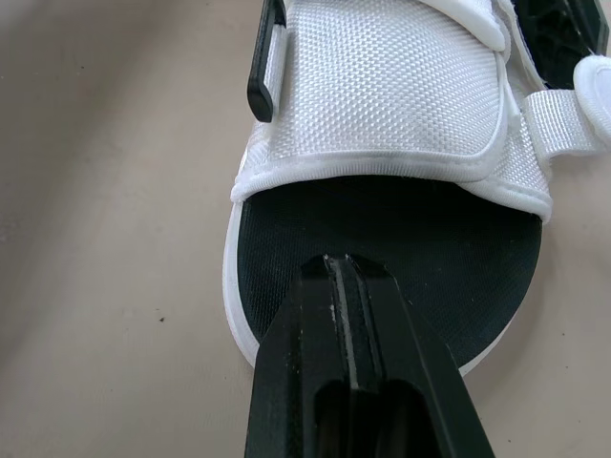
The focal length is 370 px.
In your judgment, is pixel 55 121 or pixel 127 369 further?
pixel 55 121

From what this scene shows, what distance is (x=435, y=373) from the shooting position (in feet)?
0.189

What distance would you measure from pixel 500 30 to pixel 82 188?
141 mm

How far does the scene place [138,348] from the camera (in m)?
0.101

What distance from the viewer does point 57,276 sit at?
0.352ft

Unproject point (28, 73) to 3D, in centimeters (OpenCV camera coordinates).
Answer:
(-10.9, -6.1, 14.4)

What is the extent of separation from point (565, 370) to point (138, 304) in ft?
0.430

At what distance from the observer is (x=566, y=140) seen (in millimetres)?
105

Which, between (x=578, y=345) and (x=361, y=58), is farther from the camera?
(x=578, y=345)

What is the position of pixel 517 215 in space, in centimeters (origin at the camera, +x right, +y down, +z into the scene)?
(6.7, -0.5, 11.7)

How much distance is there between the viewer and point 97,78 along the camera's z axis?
14.8 cm

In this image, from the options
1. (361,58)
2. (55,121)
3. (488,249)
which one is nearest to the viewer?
(361,58)

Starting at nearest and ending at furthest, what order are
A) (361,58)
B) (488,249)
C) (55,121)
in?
(361,58) → (488,249) → (55,121)

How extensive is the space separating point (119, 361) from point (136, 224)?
0.138 ft

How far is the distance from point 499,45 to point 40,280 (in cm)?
15.1

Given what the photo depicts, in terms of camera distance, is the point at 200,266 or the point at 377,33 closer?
the point at 377,33

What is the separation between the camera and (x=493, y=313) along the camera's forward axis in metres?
0.105

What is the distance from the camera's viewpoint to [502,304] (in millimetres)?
107

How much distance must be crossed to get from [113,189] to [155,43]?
79 millimetres

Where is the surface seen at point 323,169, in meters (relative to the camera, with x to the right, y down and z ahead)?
(0.004, -0.015, 0.091)

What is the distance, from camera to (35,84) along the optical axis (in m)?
0.142

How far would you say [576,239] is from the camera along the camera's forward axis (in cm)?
14.3

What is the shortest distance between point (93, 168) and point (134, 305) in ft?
0.176
